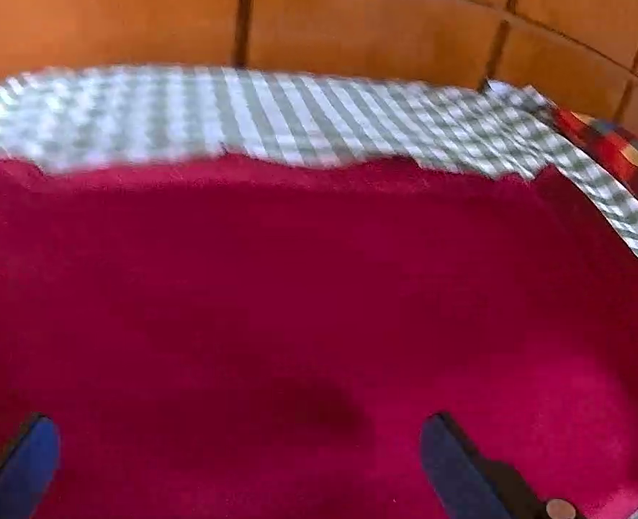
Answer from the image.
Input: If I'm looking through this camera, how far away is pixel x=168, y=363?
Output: 16.8 centimetres.
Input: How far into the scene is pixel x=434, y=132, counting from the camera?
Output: 43.6 centimetres.
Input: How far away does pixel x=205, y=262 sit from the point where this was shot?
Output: 21.2 centimetres.
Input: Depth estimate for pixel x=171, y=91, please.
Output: 37.9 centimetres.
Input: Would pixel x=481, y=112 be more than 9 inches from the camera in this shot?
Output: Yes.
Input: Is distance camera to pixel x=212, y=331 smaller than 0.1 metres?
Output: No.
